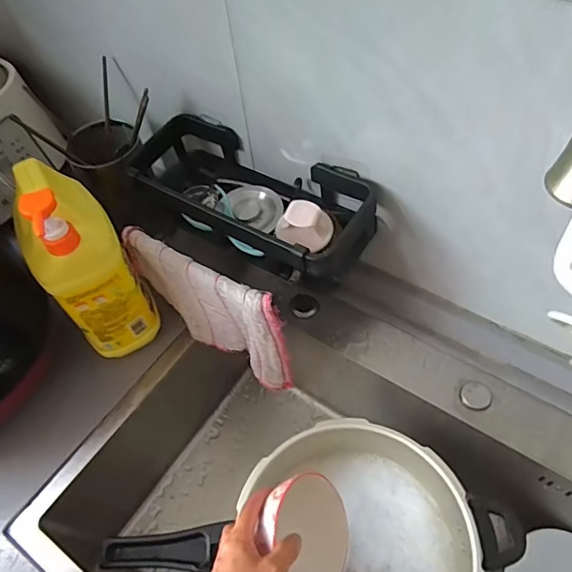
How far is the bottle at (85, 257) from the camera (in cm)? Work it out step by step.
Endpoints: (22, 160), (130, 353)
True size ≈ 24.9 cm
Size in pixels = √((130 − 22)² + (353 − 160)²) = 221 px
Focal length ≈ 490 px
Depth = focal length × true size ÷ size in pixels = 490 × 24.9 ÷ 221 = 55.2 cm
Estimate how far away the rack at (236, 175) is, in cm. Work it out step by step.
Endpoints: (134, 158), (370, 241)
True size ≈ 30.5 cm
Size in pixels = √((370 − 134)² + (241 − 158)²) = 250 px
Depth = focal length × true size ÷ size in pixels = 490 × 30.5 ÷ 250 = 59.8 cm
